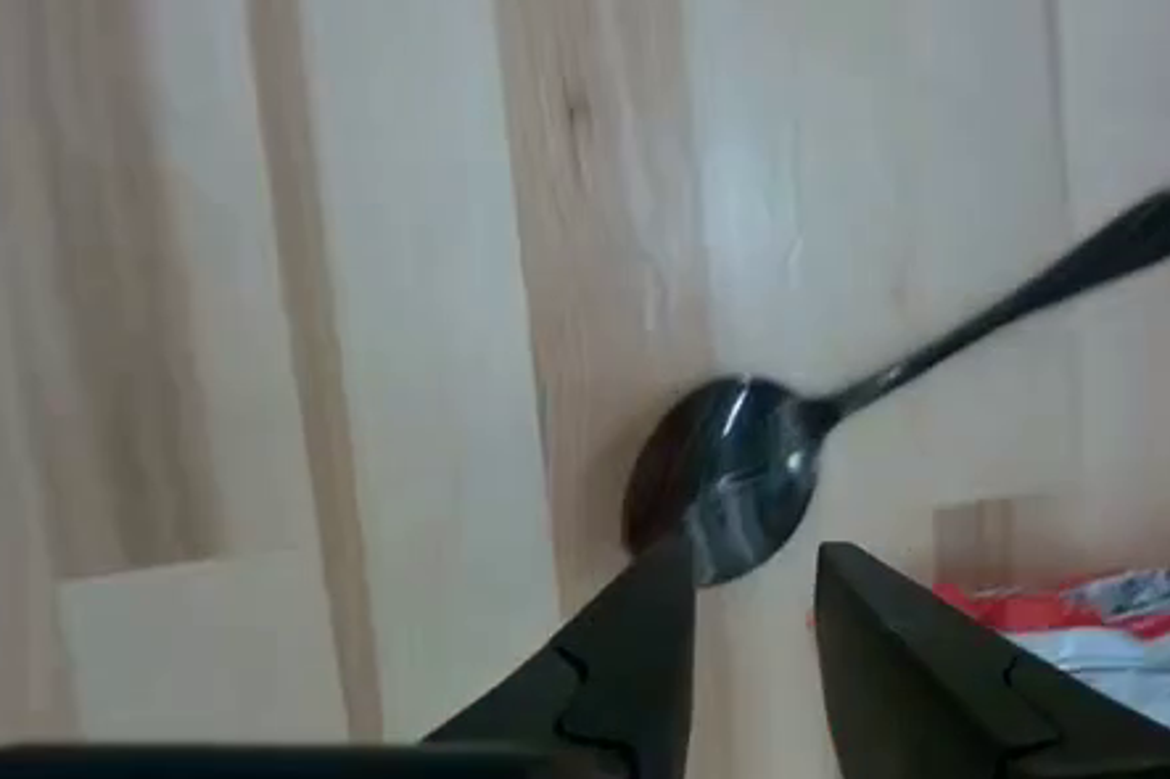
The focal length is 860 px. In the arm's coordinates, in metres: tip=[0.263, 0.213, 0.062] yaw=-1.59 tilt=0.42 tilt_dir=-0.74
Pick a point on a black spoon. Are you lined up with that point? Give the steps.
Black spoon: pixel (743, 466)
Going straight down, the gripper lands at: (643, 510)
Error right in the picture: about 0.019 m
Error up in the picture: about 0.008 m
Picture right, in the arm's axes = (cos(yaw), sin(yaw)) = (cos(-1.59), sin(-1.59)) = (-0.019, -1.000)
Picture up, in the arm's axes = (-sin(yaw), cos(yaw)) = (1.000, -0.019)
Move = error right * picture right + error up * picture up = 0.019 * (-0.019, -1.000) + 0.008 * (1.000, -0.019) = (0.008, -0.019) m
Target = tip + move = (0.263, 0.213) + (0.008, -0.019) = (0.271, 0.194) m
Length of the move = sqrt(0.008^2 + (-0.019)^2) = 0.021 m
Lined up (within 0.02 m)? 0.021 >= 0.02, so no
